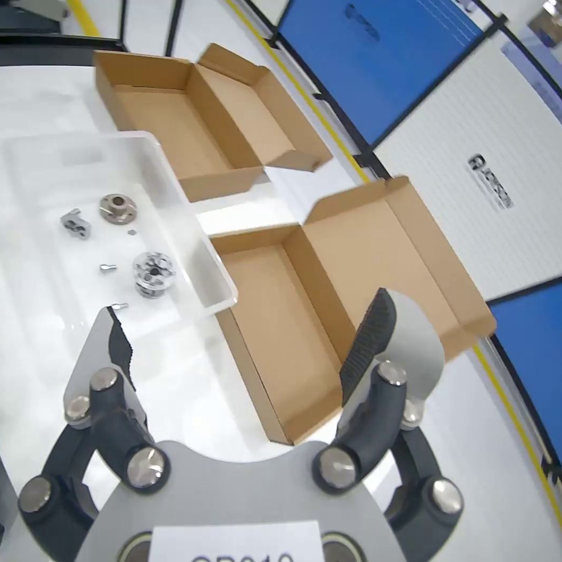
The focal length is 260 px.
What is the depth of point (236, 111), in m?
0.548
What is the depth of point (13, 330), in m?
0.296
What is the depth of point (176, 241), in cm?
41.0
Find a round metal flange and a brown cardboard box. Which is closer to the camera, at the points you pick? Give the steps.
Round metal flange: pixel (118, 209), depth ~ 39.4 cm
Brown cardboard box: pixel (307, 283), depth ~ 50.8 cm
Compare the depths: 39.4 < 50.8
Closer to the camera: round metal flange
